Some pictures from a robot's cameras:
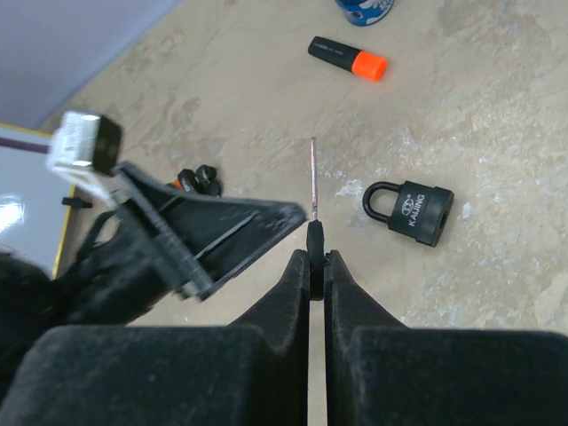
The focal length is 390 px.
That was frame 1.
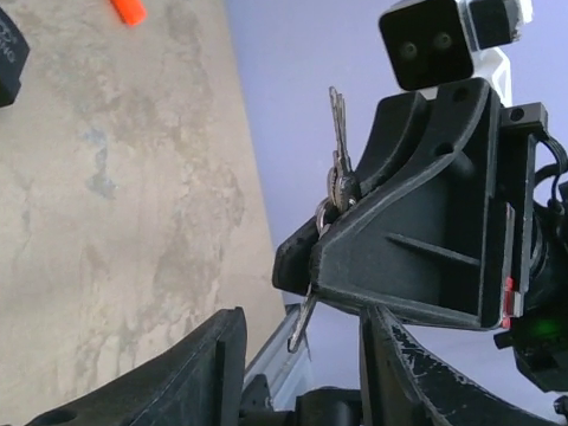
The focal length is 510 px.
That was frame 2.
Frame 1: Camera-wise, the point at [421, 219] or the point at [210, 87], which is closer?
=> the point at [421, 219]
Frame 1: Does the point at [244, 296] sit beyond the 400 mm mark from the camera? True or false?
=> true
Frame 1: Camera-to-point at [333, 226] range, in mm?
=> about 432 mm
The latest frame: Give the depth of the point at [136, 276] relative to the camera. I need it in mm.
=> about 441 mm
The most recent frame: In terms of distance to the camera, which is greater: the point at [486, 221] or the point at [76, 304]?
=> the point at [76, 304]
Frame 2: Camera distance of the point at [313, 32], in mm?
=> about 733 mm
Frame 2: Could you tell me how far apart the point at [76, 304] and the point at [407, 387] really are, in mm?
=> about 333 mm
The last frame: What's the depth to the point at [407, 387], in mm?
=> about 82 mm
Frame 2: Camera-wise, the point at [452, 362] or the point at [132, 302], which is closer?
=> the point at [132, 302]
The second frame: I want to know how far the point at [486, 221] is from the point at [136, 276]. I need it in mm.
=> about 326 mm
